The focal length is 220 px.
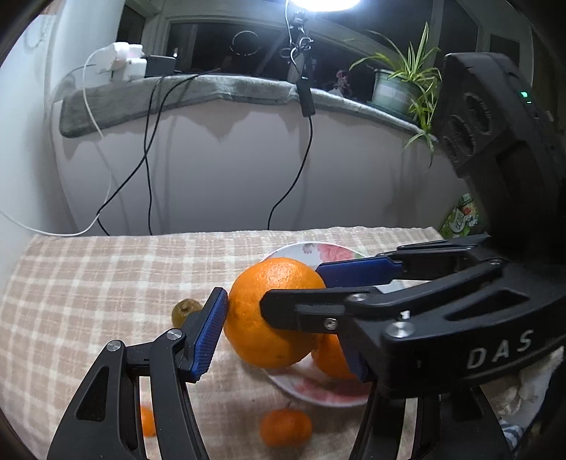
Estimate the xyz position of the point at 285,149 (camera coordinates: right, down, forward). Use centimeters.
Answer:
(1.2, -15.6, 37.8)

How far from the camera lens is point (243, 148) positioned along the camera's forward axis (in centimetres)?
35.8

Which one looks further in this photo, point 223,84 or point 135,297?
point 223,84

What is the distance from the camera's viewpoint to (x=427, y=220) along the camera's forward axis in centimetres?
64.6

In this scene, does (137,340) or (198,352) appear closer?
(198,352)

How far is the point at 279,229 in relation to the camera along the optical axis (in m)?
0.503

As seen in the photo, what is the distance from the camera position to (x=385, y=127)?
15.02 inches

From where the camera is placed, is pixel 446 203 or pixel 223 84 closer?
pixel 223 84

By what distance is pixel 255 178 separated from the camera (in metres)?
0.402

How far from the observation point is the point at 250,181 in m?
0.405

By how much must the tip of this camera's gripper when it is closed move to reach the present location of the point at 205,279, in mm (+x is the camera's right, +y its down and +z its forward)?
(-79, 13, 91)

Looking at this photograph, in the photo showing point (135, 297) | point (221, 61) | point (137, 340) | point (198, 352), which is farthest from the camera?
point (221, 61)

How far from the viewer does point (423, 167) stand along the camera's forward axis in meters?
0.478

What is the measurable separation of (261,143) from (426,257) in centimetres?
32.9

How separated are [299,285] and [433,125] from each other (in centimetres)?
13.0

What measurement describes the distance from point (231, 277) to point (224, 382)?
0.115m

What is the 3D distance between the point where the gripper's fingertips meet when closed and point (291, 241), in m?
0.169

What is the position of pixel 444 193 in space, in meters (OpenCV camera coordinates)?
(0.568, -0.143, 0.574)

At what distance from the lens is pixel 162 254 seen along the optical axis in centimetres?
23.2

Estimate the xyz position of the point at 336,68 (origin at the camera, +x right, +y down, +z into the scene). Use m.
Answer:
(0.295, -0.856, 0.844)

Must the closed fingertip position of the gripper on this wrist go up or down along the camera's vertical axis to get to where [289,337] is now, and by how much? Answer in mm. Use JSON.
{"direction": "down", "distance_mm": 18}

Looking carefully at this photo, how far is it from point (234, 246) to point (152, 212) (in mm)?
242

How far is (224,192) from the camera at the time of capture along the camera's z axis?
0.406 metres

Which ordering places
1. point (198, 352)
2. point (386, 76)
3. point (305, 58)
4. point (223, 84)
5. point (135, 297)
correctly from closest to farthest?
point (198, 352)
point (135, 297)
point (223, 84)
point (305, 58)
point (386, 76)

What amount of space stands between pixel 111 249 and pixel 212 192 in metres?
0.226

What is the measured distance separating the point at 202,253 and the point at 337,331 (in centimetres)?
21.2

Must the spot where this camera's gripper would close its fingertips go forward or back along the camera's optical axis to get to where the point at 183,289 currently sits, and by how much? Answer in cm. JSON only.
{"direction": "forward", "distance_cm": 7.5}
